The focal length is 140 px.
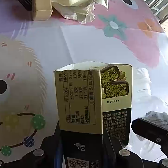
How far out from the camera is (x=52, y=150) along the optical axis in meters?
0.077

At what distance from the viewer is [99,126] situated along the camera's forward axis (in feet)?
0.277

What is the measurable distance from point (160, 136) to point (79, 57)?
0.176 metres

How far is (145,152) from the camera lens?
231 millimetres

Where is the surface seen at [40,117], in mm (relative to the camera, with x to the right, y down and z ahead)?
(-59, 47, 187)

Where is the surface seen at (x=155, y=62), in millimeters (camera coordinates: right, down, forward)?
(189, -57, 339)

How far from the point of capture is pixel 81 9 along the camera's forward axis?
21.5 cm

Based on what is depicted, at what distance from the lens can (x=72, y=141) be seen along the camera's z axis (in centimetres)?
9.2

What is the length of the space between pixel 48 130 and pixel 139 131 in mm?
120

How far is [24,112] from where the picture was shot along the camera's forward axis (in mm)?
179

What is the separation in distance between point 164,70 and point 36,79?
12.99 inches

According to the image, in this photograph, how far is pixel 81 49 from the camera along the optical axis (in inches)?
9.80

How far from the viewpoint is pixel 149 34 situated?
1.216 ft

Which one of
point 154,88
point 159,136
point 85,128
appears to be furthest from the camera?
point 154,88

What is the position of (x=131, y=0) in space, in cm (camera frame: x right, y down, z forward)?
(16.2, -28.6, 40.5)

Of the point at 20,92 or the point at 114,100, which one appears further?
the point at 20,92

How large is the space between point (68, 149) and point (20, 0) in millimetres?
276

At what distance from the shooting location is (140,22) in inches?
14.62

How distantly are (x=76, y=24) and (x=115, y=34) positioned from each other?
9.4 centimetres

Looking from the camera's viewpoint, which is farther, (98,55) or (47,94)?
(98,55)

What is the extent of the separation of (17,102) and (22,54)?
7.5 cm

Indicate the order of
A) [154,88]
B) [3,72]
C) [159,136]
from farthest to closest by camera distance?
[154,88], [3,72], [159,136]

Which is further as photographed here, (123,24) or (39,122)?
(123,24)
